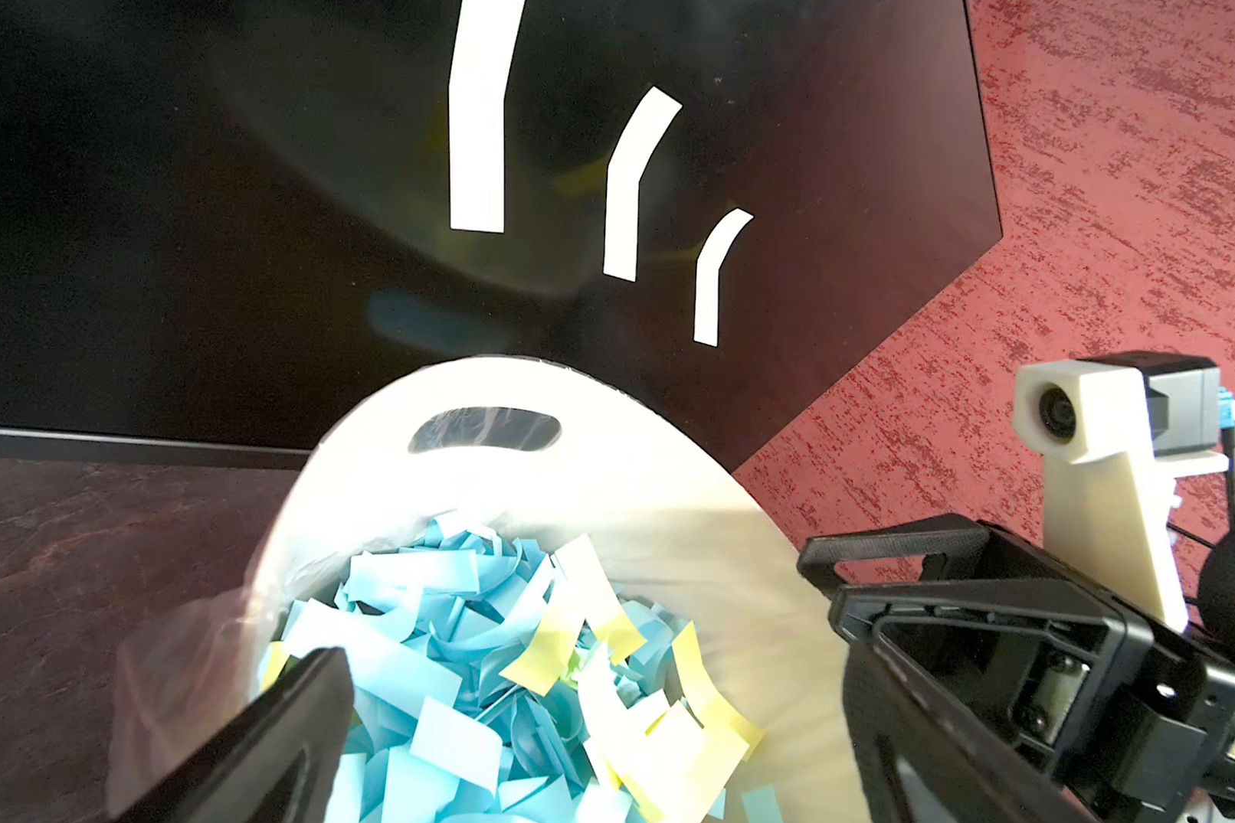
1. Give me the range from the camera to the bin located at (620,480).
Options: 6 inches | 12 inches
12 inches
2. I want to know how far the sticky note located at (457,745) is from the camera.
Options: 26 inches | 14 inches | 7 inches
7 inches
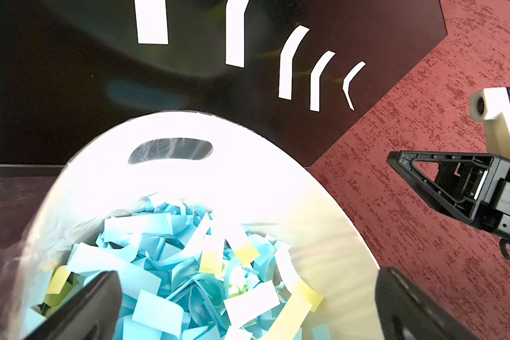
3. Give me the range from the camera to the sticky note located at (157,313).
Options: 15 inches | 7 inches
7 inches
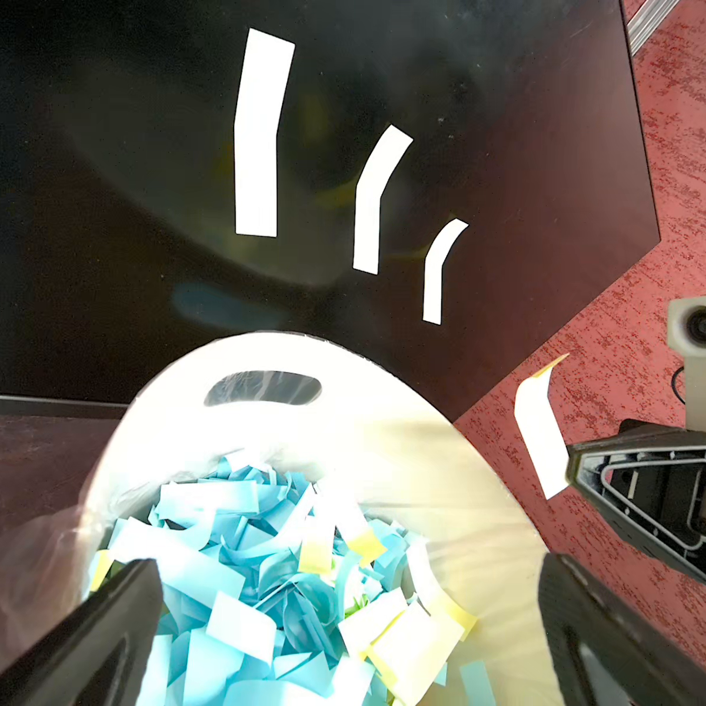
4. Give me the range from the camera to the sticky note located at (242,626).
Options: 5 inches | 7 inches | 4 inches | 10 inches
7 inches
